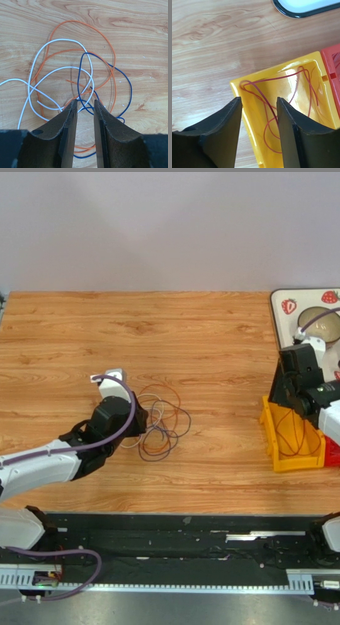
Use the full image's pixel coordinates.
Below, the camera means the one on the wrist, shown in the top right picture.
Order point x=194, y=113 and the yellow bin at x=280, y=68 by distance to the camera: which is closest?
The yellow bin at x=280, y=68
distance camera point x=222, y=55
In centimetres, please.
About 27.0cm
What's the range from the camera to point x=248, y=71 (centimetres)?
About 26.9cm
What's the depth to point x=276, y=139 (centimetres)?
About 27.8cm
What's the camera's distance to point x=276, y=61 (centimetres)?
About 26.2cm
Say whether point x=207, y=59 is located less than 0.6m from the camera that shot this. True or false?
True
